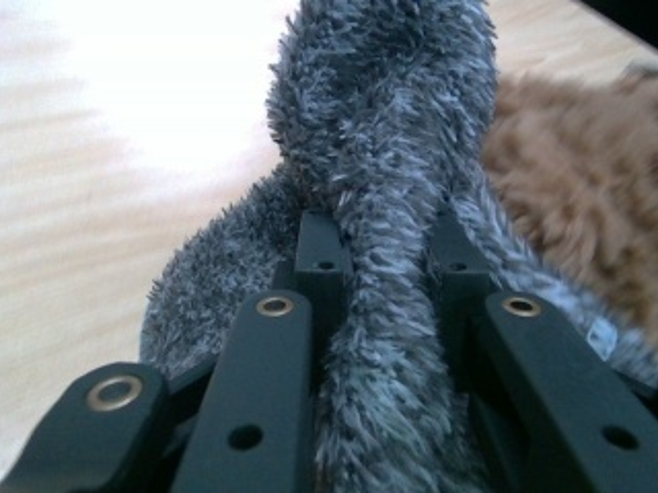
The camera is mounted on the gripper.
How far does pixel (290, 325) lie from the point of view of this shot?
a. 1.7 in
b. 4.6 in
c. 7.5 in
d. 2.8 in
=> d
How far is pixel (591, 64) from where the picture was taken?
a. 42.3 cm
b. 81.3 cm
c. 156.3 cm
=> a
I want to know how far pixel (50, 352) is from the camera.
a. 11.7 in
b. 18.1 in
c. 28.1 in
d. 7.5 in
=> d
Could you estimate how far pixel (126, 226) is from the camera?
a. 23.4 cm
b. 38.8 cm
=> a
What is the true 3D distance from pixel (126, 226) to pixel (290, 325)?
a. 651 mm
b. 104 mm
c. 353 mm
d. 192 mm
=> d
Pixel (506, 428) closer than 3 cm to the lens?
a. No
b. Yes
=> a
